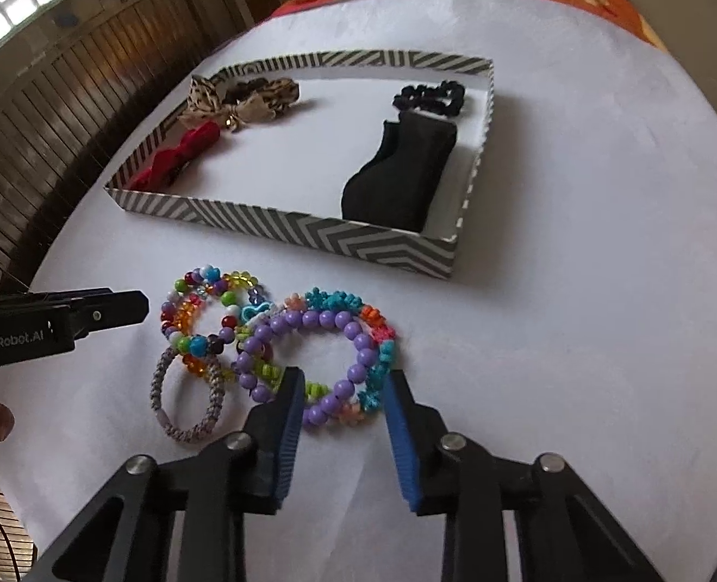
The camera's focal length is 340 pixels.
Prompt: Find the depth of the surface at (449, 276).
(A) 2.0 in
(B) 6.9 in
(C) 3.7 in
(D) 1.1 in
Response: (B)

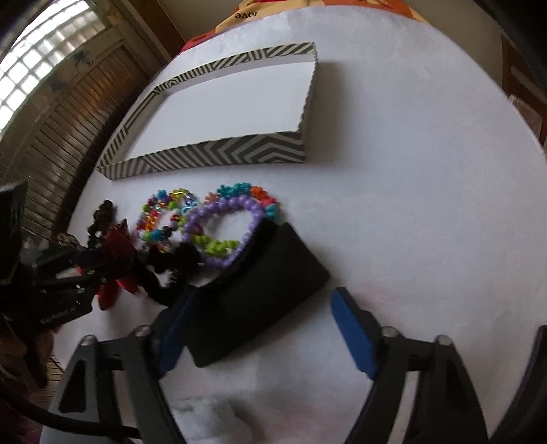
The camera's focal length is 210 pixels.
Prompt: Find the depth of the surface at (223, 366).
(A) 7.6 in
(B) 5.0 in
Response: (B)

